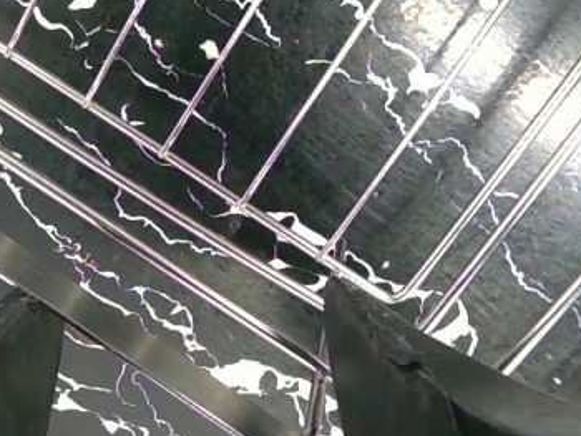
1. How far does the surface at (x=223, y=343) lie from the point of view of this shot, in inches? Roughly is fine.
10 in
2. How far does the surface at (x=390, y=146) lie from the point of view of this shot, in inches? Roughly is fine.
9 in
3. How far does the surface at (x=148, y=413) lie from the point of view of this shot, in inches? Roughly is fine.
10 in
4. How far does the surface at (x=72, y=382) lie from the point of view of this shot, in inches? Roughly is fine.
10 in
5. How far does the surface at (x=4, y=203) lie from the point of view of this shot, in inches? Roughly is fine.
9 in
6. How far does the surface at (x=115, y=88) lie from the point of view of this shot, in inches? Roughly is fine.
9 in
